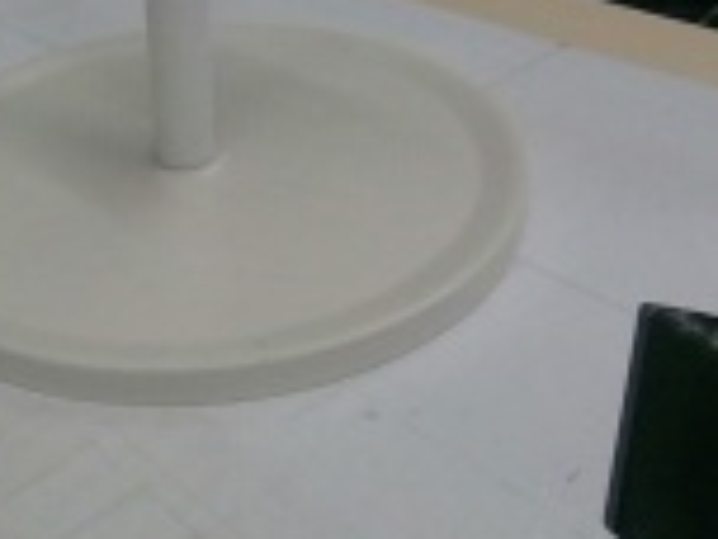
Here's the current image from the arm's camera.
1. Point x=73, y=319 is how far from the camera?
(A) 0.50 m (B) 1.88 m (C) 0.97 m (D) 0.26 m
(D)
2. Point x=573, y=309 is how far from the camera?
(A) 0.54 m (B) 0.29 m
(B)
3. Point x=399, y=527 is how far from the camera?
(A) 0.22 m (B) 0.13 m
(A)
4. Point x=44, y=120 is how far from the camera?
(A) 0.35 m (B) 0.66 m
(A)
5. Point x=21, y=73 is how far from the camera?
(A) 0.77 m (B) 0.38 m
(B)
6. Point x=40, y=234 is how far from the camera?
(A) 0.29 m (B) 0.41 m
(A)
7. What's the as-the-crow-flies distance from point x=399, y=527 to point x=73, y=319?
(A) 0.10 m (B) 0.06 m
(A)
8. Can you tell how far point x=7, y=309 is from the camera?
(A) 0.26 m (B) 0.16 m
(A)
